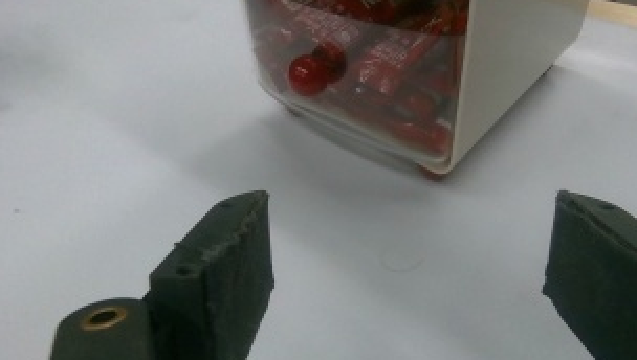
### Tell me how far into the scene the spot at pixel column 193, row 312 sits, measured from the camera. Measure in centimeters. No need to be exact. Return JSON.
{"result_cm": 7}

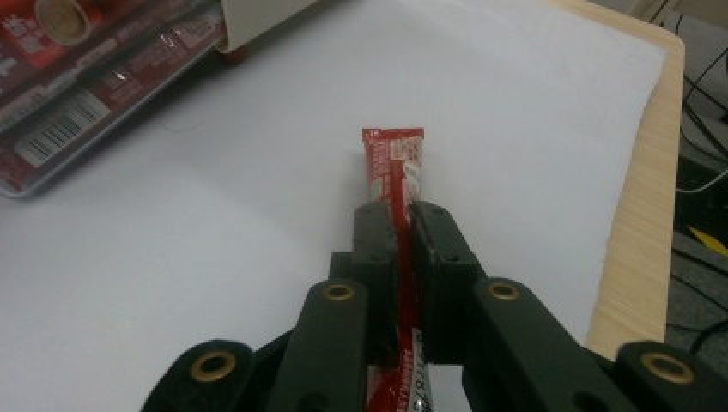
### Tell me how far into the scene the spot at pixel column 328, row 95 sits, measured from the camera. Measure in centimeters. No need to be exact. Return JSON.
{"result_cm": 20}

